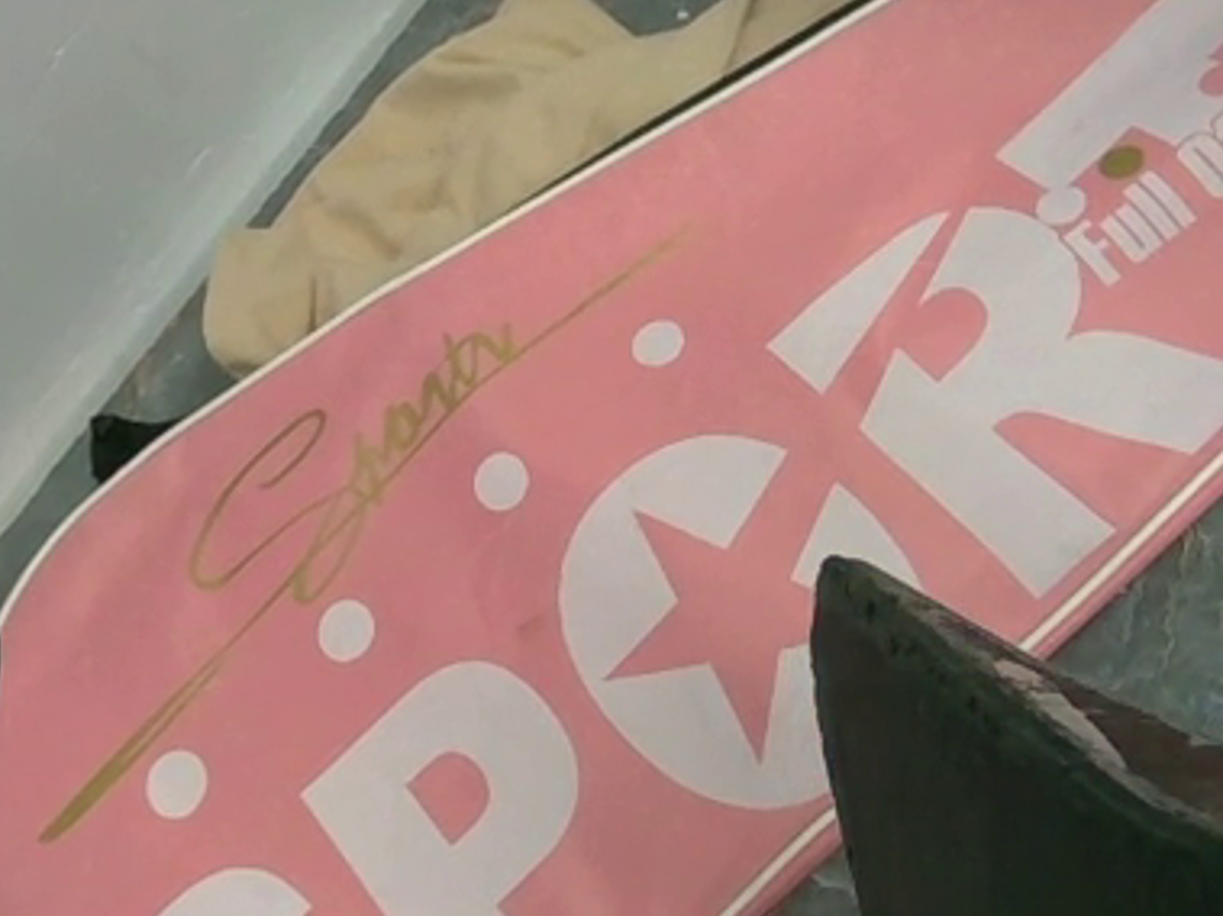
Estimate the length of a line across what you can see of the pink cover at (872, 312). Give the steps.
Physical size ≈ 19.1 cm
Edge pixels: (713, 100), (1094, 608)
Size in pixels = √((1094 - 713)² + (608 - 100)²) = 635 px
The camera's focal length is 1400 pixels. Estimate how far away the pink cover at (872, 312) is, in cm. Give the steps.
Distance = focal length · physical size / size in pixels = 1400 · 19.1 / 635 = 42.1 cm
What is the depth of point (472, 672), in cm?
40.8
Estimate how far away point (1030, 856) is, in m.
0.10
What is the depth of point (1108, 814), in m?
0.09
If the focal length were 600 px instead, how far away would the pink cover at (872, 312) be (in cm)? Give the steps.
Distance = focal length · physical size / size in pixels = 600 · 19.1 / 635 = 18.0 cm
